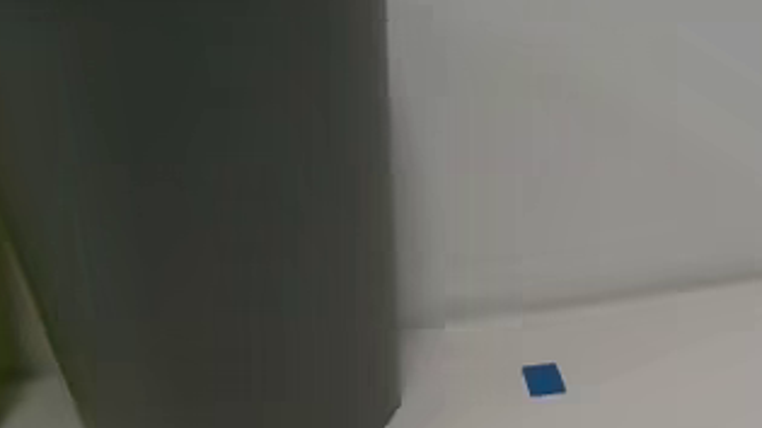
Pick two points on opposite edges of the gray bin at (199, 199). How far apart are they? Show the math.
True size ≈ 16.2 cm
Opposite edges: (10, 233), (390, 197)
Size in pixels = sqrt((390 - 10)^2 + (233 - 197)^2) = 382 px
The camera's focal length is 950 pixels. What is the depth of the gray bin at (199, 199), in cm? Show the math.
Distance from the camera = focal length * true size / size in pixels = 950 * 16.2 / 382 = 40.3 cm
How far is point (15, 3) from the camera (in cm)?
32.8
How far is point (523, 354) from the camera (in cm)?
53.7
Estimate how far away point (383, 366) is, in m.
0.461
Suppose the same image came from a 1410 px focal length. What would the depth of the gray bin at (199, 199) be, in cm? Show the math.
Distance from the camera = focal length * true size / size in pixels = 1410 * 16.2 / 382 = 59.8 cm
